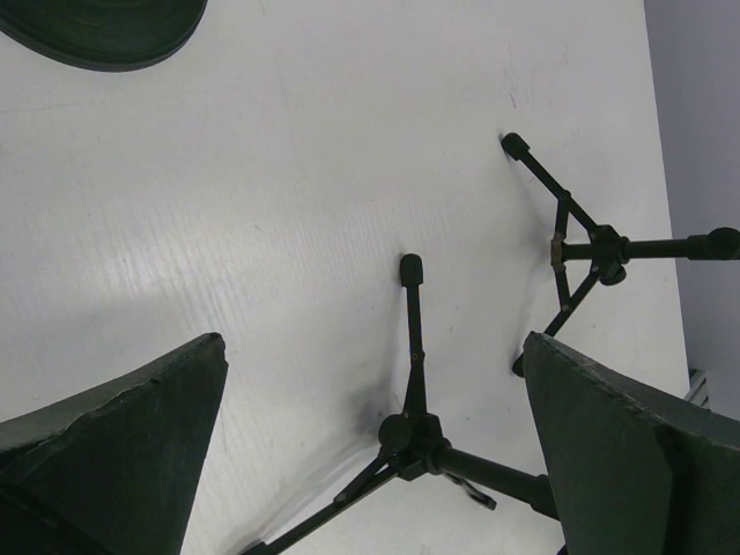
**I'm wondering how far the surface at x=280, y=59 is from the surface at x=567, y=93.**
Around 30.7 cm

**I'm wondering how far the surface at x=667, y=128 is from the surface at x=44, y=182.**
Around 68.6 cm

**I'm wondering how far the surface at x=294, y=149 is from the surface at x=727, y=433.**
Around 25.8 cm

